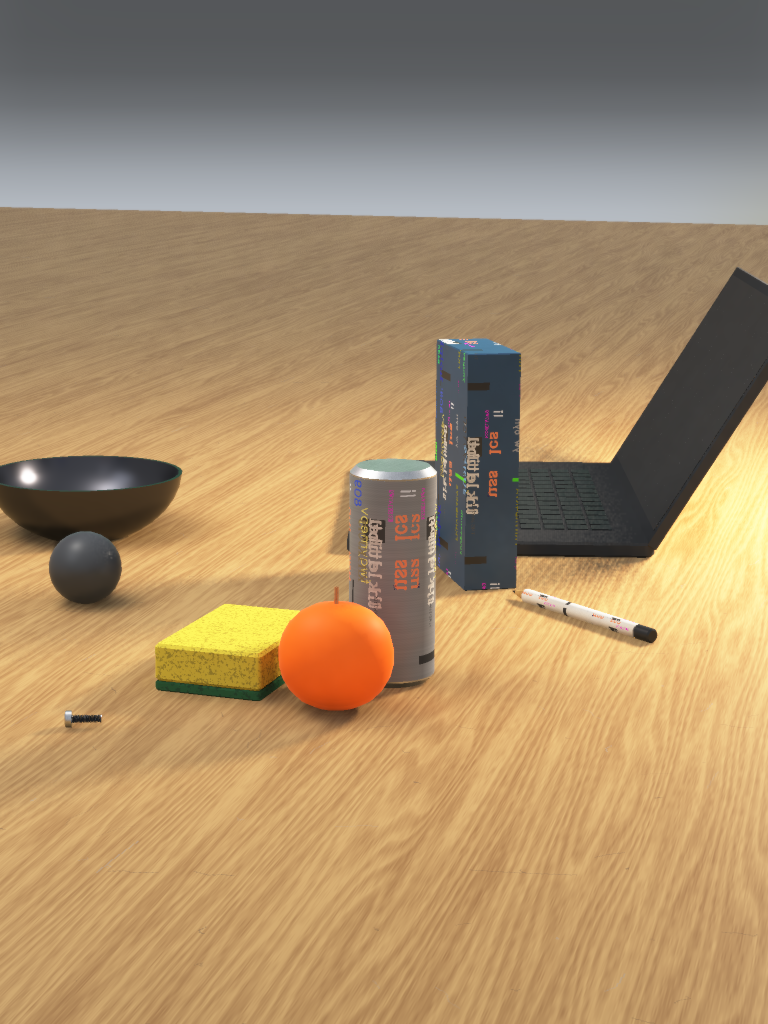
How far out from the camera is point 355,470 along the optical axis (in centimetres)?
122.7

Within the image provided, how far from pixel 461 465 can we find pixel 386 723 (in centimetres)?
34.7

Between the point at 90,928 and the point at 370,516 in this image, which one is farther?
the point at 370,516

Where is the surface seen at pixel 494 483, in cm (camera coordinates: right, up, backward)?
(8.0, 2.1, -147.1)

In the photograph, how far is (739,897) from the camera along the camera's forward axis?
0.921 metres

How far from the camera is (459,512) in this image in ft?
4.876

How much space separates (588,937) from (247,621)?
1.484 ft

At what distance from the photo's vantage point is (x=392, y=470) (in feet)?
3.994

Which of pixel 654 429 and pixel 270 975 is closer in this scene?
pixel 270 975

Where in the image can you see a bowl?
(87, 507)

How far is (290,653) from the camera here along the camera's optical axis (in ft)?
3.849

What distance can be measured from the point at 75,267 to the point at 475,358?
2803 millimetres

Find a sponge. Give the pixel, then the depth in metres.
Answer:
[225, 654], 1.210 metres

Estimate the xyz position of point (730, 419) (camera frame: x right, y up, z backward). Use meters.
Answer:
(0.267, 0.071, -1.567)

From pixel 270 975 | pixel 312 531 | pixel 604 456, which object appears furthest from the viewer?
pixel 604 456

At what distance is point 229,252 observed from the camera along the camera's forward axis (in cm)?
455.2

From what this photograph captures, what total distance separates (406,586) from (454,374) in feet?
0.988

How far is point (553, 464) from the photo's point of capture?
1.923m

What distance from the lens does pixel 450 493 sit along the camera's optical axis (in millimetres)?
1509
